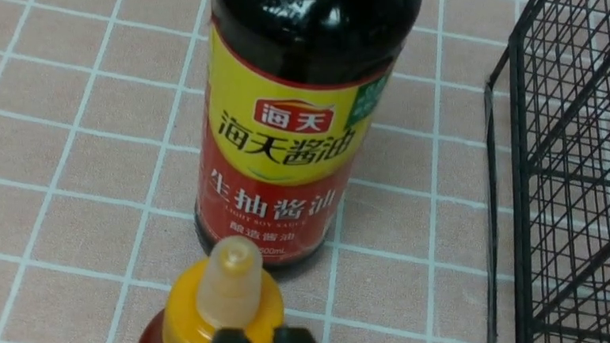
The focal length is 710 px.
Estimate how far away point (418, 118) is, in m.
0.40
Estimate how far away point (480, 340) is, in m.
0.33
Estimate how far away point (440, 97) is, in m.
0.41
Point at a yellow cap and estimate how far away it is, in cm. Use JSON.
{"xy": [224, 293], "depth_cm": 16.4}
